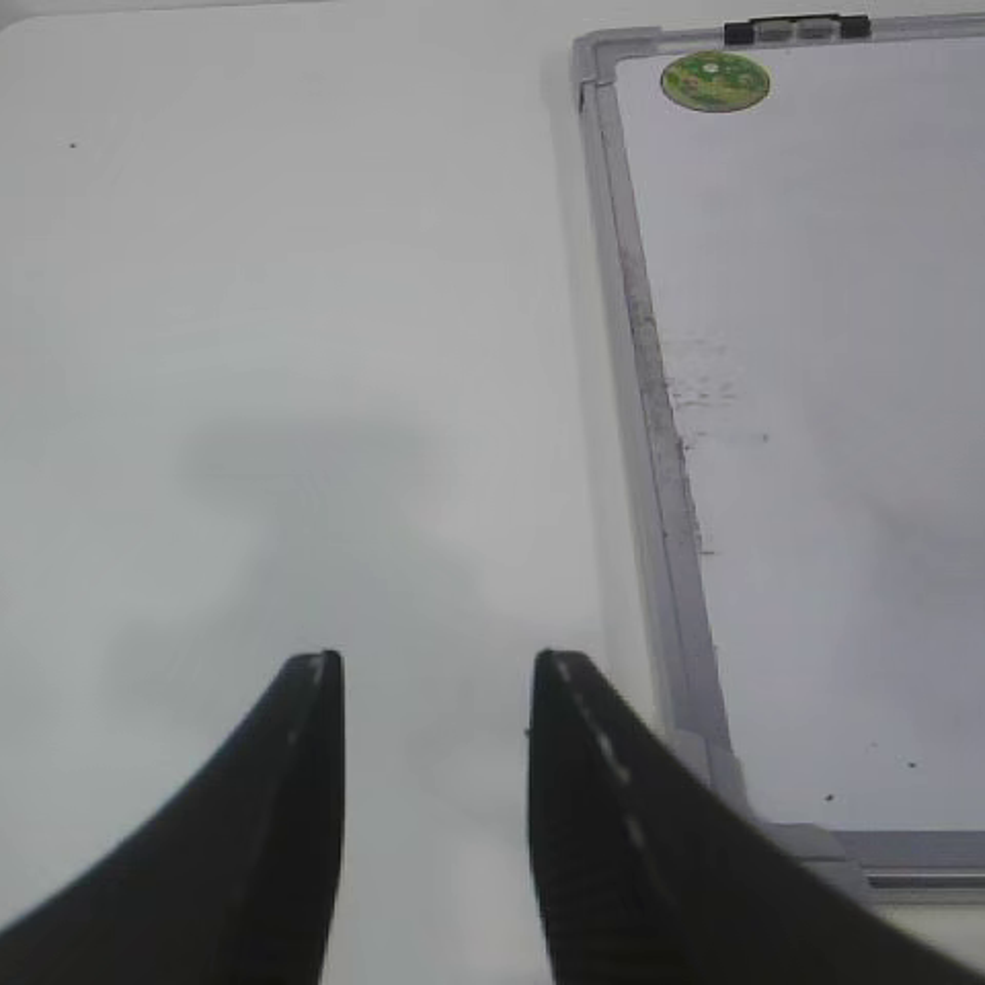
The lateral offset of the board at 871,411 from the gripper fingertips is 171 millimeters to the right.
The remaining forward travel before the fingers are even with the board at 871,411 is 276 millimeters.
